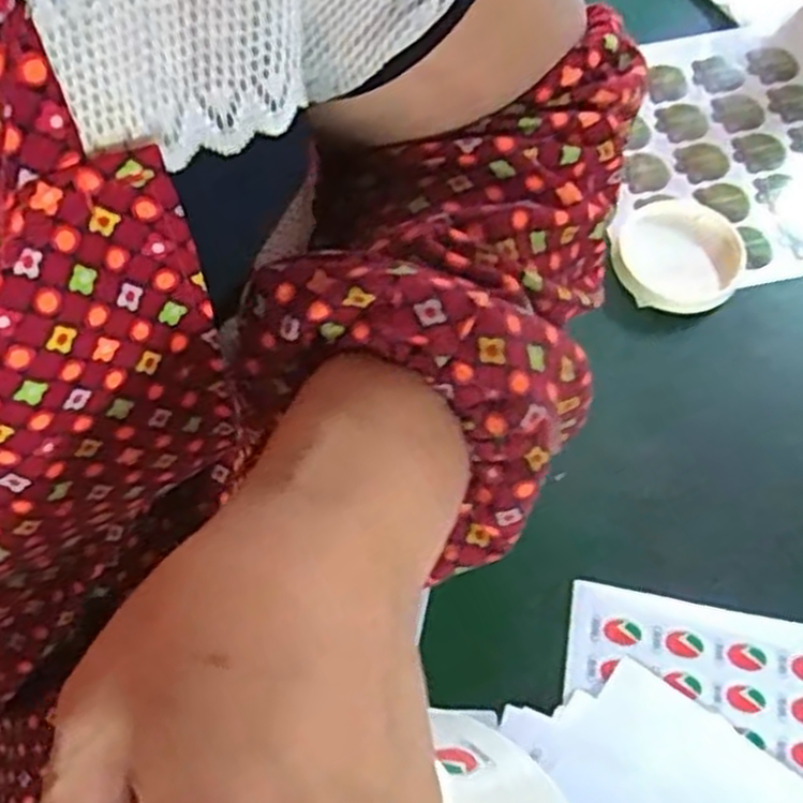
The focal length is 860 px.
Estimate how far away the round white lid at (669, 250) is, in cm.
57.7
